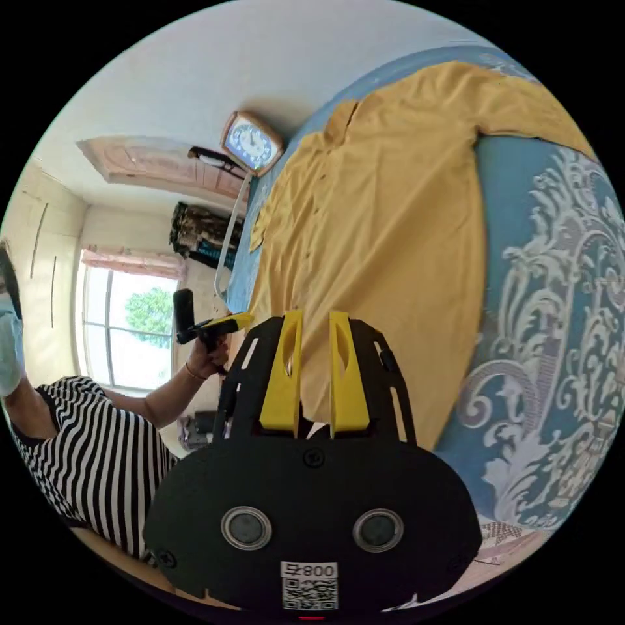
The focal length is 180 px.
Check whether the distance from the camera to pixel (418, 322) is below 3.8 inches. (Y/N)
N
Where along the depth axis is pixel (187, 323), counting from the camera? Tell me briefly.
Close to 13.4 inches.
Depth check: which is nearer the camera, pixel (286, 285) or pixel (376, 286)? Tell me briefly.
Pixel (376, 286) is nearer.
